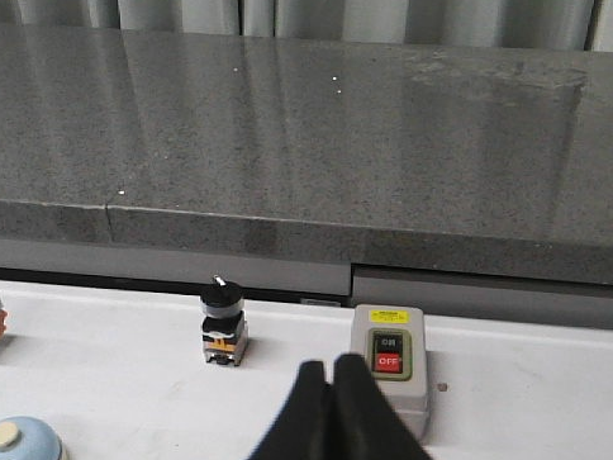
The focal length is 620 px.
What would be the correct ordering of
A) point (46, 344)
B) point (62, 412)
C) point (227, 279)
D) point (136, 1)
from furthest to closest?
point (136, 1) > point (227, 279) > point (46, 344) > point (62, 412)

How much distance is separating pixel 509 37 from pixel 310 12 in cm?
35.2

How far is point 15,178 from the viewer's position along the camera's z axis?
0.615 meters

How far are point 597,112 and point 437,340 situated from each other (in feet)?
1.368

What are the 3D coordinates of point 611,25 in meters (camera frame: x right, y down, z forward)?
(0.500, -0.335, 1.020)

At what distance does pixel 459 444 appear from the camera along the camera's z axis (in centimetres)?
45.6

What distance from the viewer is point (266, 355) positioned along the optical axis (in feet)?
1.763

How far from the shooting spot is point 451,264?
0.540 metres

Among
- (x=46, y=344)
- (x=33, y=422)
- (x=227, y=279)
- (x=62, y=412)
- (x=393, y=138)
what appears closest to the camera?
(x=33, y=422)

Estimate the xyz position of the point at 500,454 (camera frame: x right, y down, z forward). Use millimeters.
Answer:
(140, 162, 448)

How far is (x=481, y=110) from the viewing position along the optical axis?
78.2 centimetres

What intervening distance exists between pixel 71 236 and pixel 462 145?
1.363 ft

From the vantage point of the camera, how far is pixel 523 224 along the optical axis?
53.7 cm

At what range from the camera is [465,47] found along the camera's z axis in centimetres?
103.5

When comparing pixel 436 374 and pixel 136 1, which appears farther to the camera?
pixel 136 1

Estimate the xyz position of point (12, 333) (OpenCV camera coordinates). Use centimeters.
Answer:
(-26.0, 9.2, 56.5)

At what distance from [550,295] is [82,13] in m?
0.991

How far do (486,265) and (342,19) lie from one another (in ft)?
2.389

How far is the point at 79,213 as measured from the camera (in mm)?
572

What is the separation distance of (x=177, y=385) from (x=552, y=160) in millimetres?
441

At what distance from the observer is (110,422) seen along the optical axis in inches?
18.81

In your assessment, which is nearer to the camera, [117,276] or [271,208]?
[271,208]
